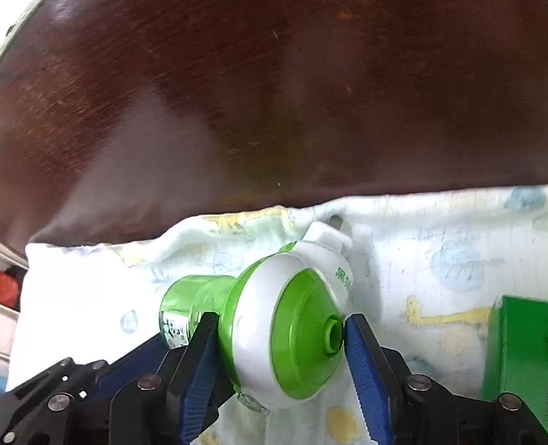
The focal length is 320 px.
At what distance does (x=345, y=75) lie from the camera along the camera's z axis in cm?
9.1

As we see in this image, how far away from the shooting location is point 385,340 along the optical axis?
0.420ft

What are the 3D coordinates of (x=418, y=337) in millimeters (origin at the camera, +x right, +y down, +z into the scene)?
(63, 50, 122)

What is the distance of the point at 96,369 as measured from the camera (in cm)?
12.2

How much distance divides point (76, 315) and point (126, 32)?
241mm

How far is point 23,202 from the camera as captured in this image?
195 millimetres

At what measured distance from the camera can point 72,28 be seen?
0.080 m

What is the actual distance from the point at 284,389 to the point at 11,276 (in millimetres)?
2331

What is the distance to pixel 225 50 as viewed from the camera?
89 mm

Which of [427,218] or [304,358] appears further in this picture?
[427,218]

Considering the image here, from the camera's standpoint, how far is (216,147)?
12.8 cm

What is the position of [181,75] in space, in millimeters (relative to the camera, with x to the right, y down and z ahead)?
(-32, -51, 99)

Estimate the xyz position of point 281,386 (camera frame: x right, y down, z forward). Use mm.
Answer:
(2, 54, 95)

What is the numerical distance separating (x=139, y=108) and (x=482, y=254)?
16.2 centimetres

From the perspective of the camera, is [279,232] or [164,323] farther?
[279,232]

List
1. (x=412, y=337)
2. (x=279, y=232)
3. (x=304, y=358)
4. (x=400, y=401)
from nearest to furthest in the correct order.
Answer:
(x=400, y=401)
(x=304, y=358)
(x=412, y=337)
(x=279, y=232)

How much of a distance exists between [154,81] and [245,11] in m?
0.044

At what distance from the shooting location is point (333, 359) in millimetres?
109

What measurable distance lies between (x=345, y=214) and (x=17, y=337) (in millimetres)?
386

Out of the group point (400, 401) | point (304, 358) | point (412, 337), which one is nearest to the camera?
point (400, 401)

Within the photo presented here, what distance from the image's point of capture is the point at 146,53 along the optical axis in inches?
3.59

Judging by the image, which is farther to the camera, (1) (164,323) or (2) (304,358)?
(1) (164,323)

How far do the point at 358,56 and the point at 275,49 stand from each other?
2.5 centimetres
